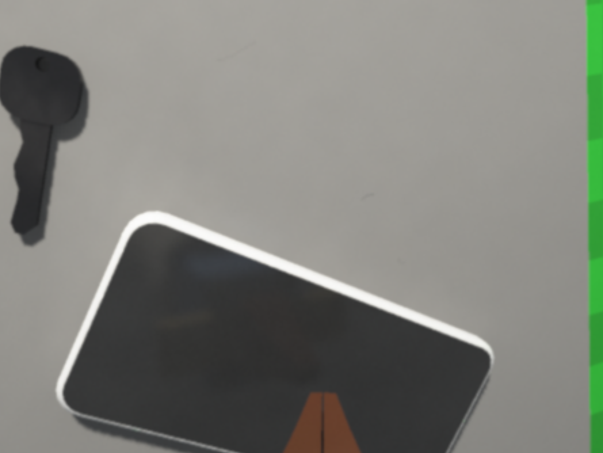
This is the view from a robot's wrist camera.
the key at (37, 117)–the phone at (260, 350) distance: 9.8 cm
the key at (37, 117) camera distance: 14.5 cm
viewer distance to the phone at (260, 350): 17.2 cm
